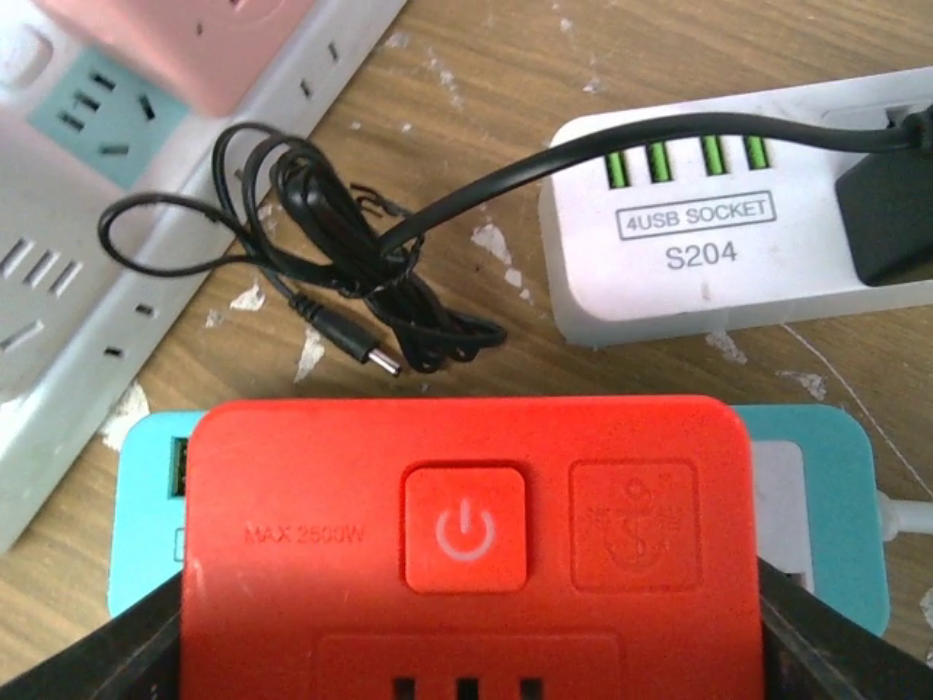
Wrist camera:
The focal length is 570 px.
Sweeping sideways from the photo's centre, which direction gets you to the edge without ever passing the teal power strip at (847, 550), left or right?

Left.

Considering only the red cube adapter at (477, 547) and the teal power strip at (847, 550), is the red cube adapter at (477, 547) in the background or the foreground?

The foreground.

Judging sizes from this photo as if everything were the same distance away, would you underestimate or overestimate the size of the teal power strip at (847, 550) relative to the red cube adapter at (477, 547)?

Underestimate.

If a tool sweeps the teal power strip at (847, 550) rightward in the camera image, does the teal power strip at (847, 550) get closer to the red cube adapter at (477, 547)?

No.

